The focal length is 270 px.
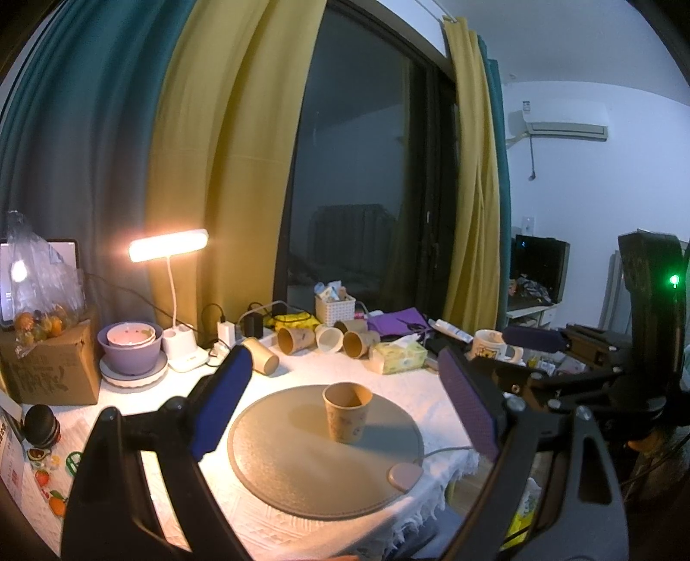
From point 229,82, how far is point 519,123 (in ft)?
7.97

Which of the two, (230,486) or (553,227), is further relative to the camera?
(553,227)

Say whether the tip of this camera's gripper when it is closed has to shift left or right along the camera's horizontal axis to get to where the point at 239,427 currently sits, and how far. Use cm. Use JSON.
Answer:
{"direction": "left", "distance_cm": 17.3}

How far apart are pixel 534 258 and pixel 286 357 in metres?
1.86

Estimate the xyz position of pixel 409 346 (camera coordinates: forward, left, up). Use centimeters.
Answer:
(61.8, -16.3, -16.5)

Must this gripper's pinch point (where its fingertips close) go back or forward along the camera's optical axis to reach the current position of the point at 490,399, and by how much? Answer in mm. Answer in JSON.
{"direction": "back", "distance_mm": 56}

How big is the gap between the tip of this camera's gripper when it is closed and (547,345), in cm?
17.4

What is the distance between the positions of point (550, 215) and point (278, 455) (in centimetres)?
239.0

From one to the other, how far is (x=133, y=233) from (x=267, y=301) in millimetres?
414

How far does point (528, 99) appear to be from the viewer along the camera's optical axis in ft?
5.07

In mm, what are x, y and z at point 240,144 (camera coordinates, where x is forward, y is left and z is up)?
(544, 247, 325)

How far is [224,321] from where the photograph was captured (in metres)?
0.62

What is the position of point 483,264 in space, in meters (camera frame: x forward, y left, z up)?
(1.210, -0.717, 0.074)

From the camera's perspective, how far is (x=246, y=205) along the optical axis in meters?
0.61

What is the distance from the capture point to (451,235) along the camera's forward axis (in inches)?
49.29

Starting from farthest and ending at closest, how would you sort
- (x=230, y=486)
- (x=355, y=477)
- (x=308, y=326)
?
1. (x=308, y=326)
2. (x=355, y=477)
3. (x=230, y=486)

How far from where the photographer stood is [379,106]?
100.9 cm

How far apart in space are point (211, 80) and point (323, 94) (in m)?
0.49

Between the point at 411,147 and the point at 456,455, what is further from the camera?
the point at 411,147

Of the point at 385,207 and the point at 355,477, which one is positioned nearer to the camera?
the point at 355,477

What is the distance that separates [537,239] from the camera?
1561 mm

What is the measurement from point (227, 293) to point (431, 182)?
1.11 metres

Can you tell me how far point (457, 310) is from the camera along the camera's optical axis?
50.12 inches

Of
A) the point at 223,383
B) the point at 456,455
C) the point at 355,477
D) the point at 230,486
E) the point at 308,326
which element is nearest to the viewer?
the point at 223,383

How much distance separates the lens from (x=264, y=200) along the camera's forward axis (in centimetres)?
62.7

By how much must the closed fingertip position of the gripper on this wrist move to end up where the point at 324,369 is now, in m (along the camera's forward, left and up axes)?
(0.476, 0.044, -0.181)

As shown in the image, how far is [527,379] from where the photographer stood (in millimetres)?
121
